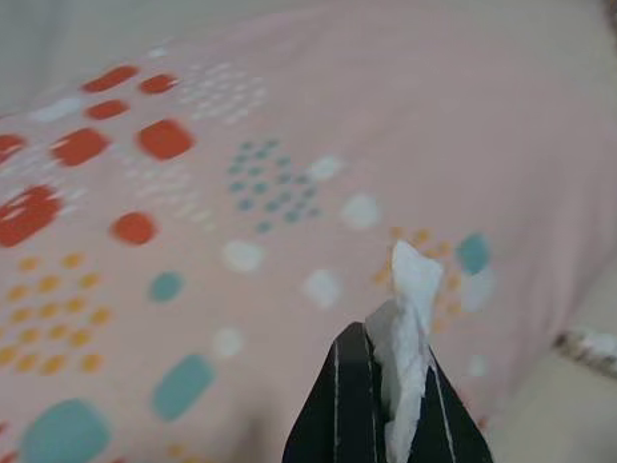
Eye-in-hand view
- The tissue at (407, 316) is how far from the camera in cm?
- 8.5 cm
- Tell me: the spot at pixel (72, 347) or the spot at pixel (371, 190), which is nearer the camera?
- the spot at pixel (72, 347)
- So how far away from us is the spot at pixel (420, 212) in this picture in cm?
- 30.3 cm
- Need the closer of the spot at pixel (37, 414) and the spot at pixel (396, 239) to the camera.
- the spot at pixel (37, 414)
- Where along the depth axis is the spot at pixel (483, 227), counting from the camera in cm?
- 31.5 cm
